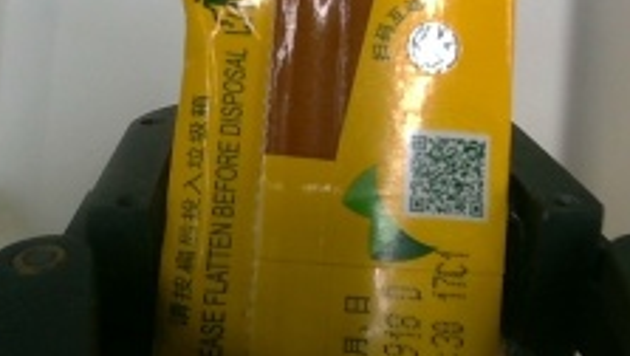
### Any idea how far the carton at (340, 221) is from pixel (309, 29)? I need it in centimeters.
I'd say 2 centimeters.

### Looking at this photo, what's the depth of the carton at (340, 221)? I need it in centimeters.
About 7 centimeters from the camera.

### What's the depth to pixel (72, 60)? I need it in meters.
Estimated at 0.18 meters.

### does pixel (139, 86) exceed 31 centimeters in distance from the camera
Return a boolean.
False

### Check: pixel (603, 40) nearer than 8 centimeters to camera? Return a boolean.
False

